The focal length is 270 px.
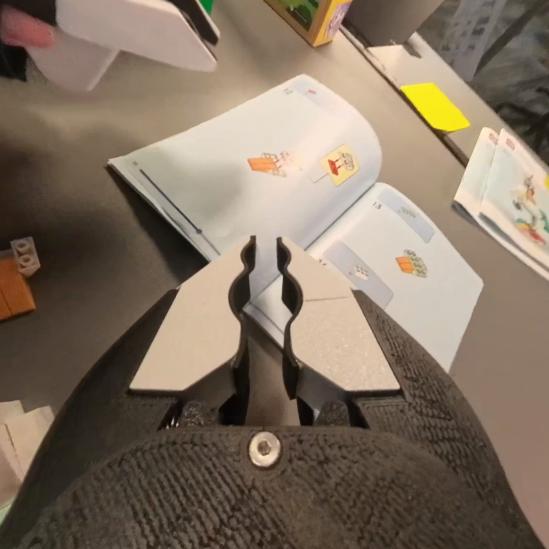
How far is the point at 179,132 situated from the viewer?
0.19 metres

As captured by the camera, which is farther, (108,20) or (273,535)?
(108,20)

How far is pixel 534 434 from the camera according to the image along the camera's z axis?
0.20 metres

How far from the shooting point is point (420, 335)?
18.9 centimetres

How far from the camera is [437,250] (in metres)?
0.22

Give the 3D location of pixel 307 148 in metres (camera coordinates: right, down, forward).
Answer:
(0.025, -0.095, 0.199)

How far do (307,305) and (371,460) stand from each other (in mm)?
46

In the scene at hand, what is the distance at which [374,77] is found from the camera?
1.036 feet

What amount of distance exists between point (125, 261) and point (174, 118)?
118 millimetres

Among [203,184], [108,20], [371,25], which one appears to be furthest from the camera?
[371,25]

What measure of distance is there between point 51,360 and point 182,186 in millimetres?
111

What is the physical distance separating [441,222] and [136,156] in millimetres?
259

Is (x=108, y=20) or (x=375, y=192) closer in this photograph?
(x=108, y=20)

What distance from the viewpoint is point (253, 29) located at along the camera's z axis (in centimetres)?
26.8

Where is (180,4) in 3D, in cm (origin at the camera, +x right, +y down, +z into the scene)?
(-4.2, -12.2, 11.4)

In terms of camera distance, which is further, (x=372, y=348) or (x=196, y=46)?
(x=196, y=46)

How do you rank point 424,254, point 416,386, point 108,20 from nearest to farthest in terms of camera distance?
1. point 416,386
2. point 108,20
3. point 424,254

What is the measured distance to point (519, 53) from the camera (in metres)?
3.24

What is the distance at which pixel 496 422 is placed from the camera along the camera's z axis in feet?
0.62

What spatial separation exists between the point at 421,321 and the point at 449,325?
2.8cm

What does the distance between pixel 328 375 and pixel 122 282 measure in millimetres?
120

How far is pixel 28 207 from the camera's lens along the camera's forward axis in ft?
0.45

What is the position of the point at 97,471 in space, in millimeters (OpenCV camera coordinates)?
(-31, 35, 48)
